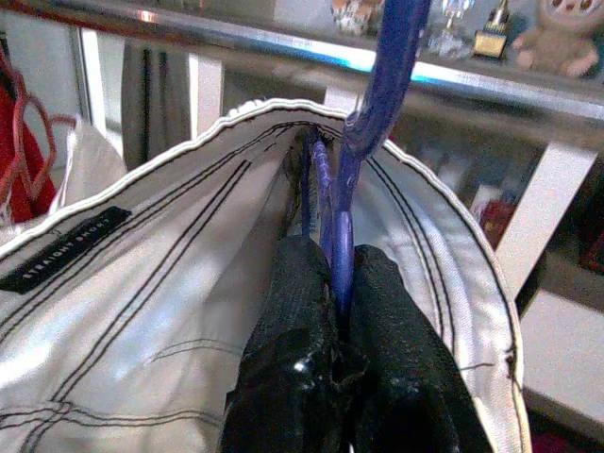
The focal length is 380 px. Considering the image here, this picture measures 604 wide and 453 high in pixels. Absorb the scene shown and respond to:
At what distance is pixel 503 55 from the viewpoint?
663 millimetres

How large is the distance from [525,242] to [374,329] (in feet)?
2.170

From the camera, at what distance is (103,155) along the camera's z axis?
47.2cm

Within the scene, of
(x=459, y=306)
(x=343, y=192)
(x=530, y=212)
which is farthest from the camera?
(x=530, y=212)

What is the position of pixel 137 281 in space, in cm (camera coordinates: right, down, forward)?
(-6.9, 2.4, 15.9)

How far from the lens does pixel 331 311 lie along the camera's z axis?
0.069 meters

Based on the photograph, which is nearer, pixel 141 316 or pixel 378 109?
pixel 378 109

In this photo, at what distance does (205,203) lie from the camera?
0.162 m

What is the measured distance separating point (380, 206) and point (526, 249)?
59.2 centimetres

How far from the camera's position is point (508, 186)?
0.690 m

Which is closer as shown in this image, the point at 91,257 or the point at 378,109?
the point at 378,109

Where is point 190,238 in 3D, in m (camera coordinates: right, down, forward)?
(-0.047, 0.006, 0.160)

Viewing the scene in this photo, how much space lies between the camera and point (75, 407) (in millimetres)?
174

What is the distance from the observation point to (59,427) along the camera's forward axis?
0.171 m

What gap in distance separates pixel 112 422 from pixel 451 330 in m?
0.167

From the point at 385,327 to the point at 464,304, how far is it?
8.7 cm

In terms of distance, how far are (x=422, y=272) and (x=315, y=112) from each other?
7.3 cm

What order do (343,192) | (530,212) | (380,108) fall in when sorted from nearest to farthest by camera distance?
(380,108) → (343,192) → (530,212)

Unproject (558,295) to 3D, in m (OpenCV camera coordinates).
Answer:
(0.434, 0.123, 0.647)

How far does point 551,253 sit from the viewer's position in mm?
671

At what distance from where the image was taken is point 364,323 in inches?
2.65

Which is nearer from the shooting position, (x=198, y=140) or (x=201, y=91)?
(x=198, y=140)

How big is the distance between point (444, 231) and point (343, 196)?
67mm
